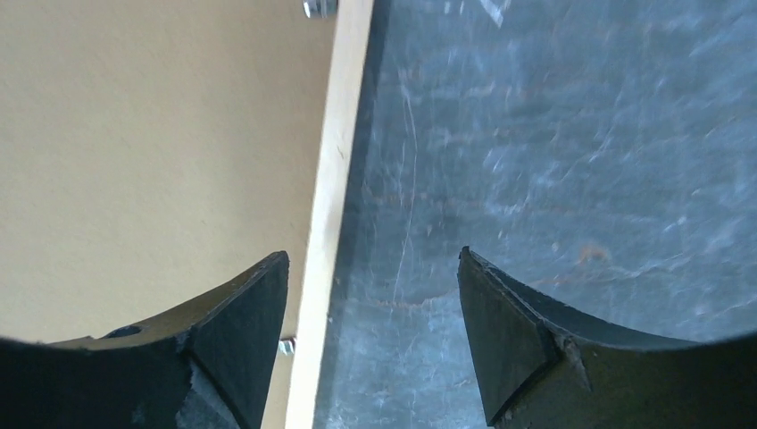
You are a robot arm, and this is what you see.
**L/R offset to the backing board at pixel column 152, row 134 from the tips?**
0.111 m left

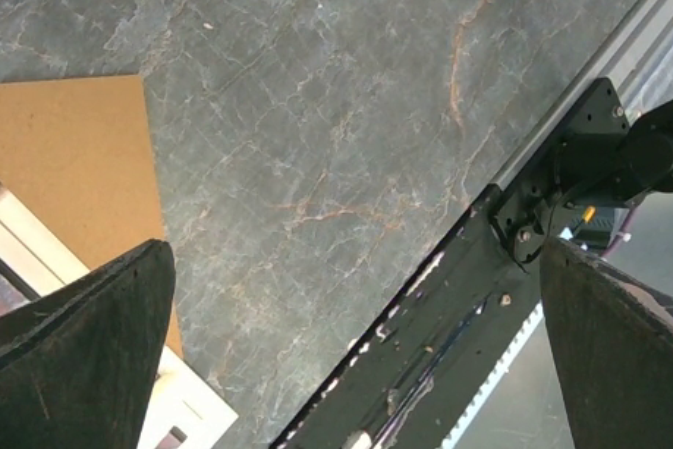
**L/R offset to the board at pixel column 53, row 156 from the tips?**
0.152 m left

